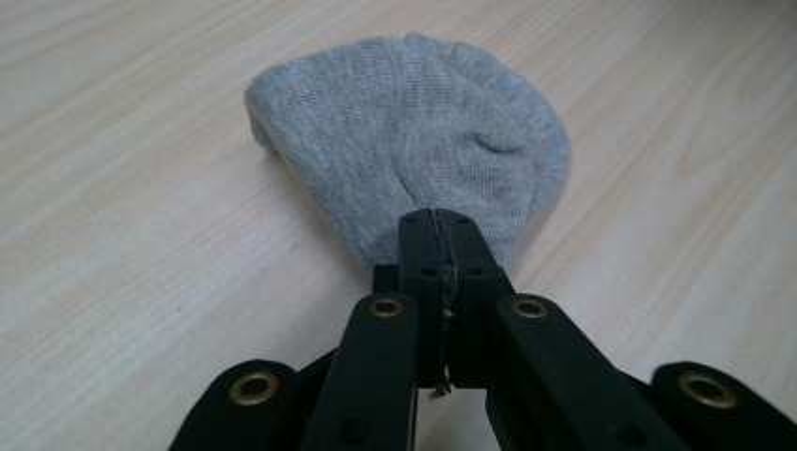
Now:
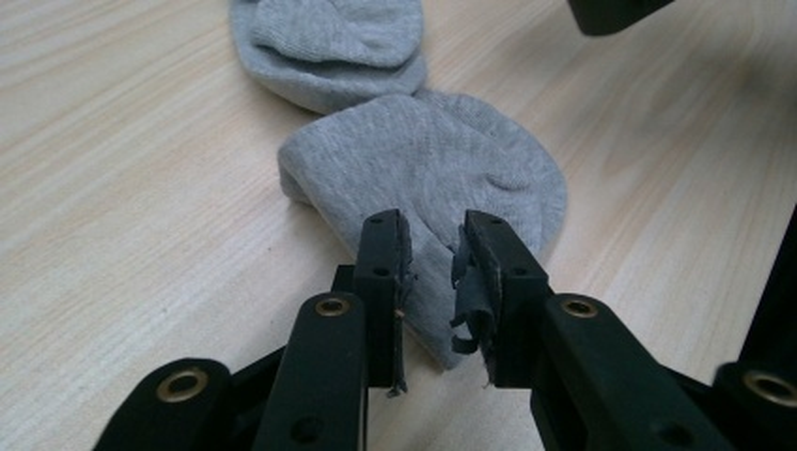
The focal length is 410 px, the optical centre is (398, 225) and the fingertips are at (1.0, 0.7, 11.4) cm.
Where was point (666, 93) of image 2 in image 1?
[756, 79]
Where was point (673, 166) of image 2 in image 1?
[760, 169]
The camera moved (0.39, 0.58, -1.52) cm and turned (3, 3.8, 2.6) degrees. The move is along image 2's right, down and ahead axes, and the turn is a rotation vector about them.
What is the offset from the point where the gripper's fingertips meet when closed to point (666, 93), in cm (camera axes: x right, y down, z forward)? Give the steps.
Same point in image 1: (756, 79)
Lens distortion: small
With the camera's turn undone = (756, 79) rotated by (-3, -3.8, -2.6) degrees = (699, 95)
Disparity in x = 699 - 666 = 33 px
Pixels from centre = 699 - 398 = 301 px
Depth = (focal length * move right - pixels from centre * move ahead) / disparity = (410 * 0.39 - 301 * (-1.52)) / 33 = (159.9 - (-457.52)) / 33 = 617.42 / 33 = 18.7 cm
Right of the camera ≈ 12.4 cm
Down from the camera ≈ -6.1 cm
From the fingertips = (right, down, depth) - fingertips = (12.4, -6.1, 18.7) - (1.0, 0.7, 11.4) = (11.4, -6.8, 7.3) cm
Between the fingers? no
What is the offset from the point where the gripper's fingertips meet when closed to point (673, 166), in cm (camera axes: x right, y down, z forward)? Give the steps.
Same point in image 1: (760, 169)
Lens distortion: small
With the camera's turn undone = (760, 169) rotated by (-3, -3.8, -2.6) degrees = (710, 178)
Disparity in x = 710 - 673 = 37 px
Pixels from centre = 710 - 398 = 312 px
Depth = (focal length * move right - pixels from centre * move ahead) / disparity = (410 * 0.39 - 312 * (-1.52)) / 37 = (159.9 - (-474.24)) / 37 = 634.14 / 37 = 17.1 cm
Right of the camera = (x - centre x) * depth / focal length = (673 - 398) * 17.1 / 410 = 11.5 cm
Down from the camera = (y - centre y) * depth / focal length = (166 - 225) * 17.1 / 410 = -2.5 cm
From the fingertips = (right, down, depth) - fingertips = (11.5, -2.5, 17.1) - (1.0, 0.7, 11.4) = (10.5, -3.2, 5.7) cm
Between the fingers? no
